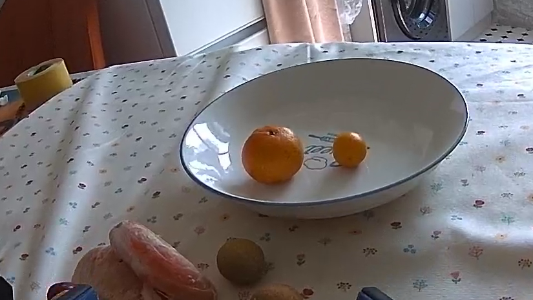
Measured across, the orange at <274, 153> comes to 0.042 m.
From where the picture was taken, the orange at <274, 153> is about 0.321 m away.
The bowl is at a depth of 0.346 m.
